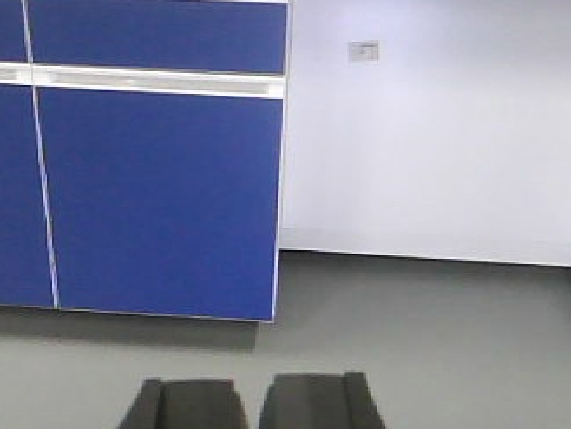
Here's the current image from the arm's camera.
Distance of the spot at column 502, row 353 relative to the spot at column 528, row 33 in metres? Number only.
0.59
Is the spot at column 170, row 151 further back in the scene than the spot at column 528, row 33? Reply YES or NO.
NO.
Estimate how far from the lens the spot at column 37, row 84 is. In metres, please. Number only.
1.30
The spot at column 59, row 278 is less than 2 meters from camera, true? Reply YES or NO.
YES.
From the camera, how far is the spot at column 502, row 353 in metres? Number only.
1.59
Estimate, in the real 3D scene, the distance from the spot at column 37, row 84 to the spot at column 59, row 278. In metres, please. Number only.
0.35
